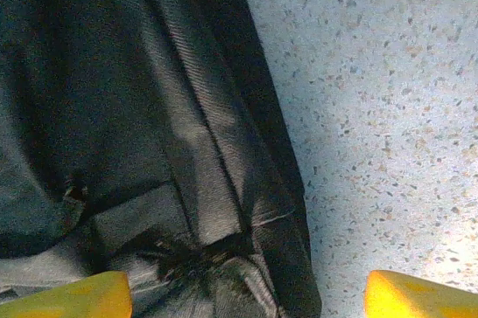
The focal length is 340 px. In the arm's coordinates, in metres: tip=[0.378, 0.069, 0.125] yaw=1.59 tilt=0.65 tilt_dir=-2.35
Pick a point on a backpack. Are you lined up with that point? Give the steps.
Backpack: pixel (127, 147)
Going straight down, the gripper lands at: (303, 248)
Error right in the image ~ -0.090 m
Error up in the image ~ 0.042 m
Image right, in the arm's axes = (cos(yaw), sin(yaw)) = (cos(1.59), sin(1.59)) = (-0.019, 1.000)
Image up, in the arm's axes = (-sin(yaw), cos(yaw)) = (-1.000, -0.019)
Move = error right * image right + error up * image up = -0.090 * (-0.019, 1.000) + 0.042 * (-1.000, -0.019) = (-0.040, -0.091) m
Goal = tip + move = (0.378, 0.069) + (-0.040, -0.091) = (0.338, -0.022) m
Length of the move = sqrt((-0.040)**2 + (-0.091)**2) = 0.099 m
Lined up (within 0.02 m)? 0.099 >= 0.02, so no
